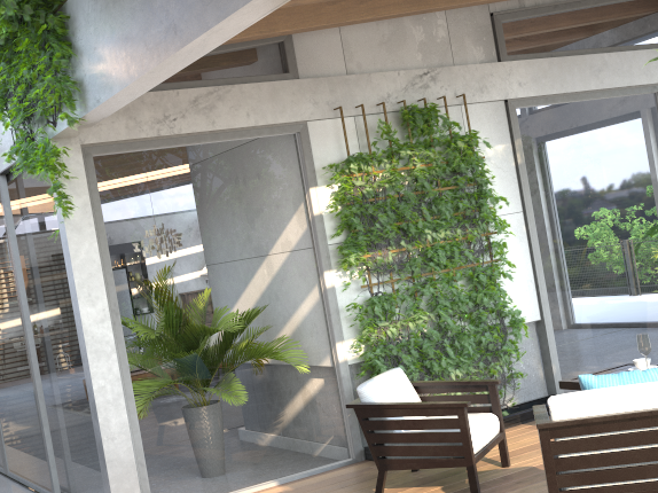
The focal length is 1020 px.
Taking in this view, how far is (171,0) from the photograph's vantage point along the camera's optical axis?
4759 millimetres

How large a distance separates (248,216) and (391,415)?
1963 millimetres

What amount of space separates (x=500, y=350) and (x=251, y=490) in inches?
94.5

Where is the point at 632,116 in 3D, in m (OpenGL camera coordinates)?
(2.78, 1.20, -9.65)

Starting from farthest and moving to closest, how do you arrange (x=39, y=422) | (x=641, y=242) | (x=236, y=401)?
(x=641, y=242) → (x=39, y=422) → (x=236, y=401)

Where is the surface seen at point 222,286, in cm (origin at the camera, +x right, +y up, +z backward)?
(-78, -29, -741)

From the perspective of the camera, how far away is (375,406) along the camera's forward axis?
650 cm

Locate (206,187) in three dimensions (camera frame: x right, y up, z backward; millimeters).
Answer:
(-895, 432, -7411)

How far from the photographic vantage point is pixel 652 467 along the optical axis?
5090mm

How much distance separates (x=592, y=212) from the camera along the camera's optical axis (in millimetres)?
9307

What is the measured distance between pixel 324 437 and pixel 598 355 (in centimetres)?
287

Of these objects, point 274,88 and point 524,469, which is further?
point 274,88

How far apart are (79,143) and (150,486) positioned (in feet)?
7.98

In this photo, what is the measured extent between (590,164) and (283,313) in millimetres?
3410

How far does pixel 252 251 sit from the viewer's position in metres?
7.56

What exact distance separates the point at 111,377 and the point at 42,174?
59.4 inches

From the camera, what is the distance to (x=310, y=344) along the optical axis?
7.74 m

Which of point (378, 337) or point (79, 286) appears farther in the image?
point (378, 337)

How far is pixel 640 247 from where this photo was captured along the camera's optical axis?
957 centimetres

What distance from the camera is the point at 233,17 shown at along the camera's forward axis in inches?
170

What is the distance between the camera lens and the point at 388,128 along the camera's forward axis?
792 cm

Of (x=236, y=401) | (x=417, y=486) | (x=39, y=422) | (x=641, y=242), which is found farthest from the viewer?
(x=641, y=242)

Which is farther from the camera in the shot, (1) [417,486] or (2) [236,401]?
(2) [236,401]
